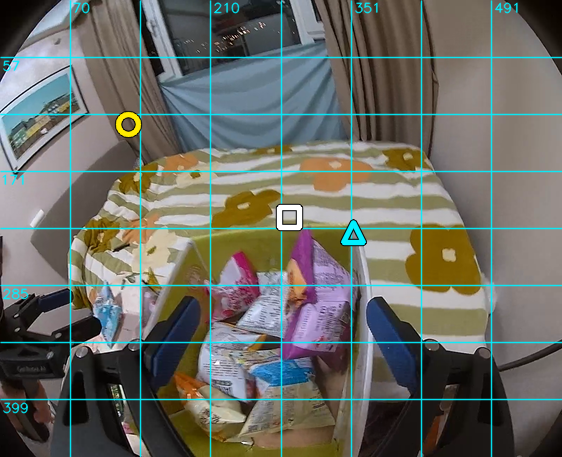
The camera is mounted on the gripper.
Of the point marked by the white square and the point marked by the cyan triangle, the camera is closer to the point marked by the cyan triangle.
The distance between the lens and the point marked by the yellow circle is 113.7 cm.
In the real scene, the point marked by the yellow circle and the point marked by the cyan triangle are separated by 176.0 cm, point to point.
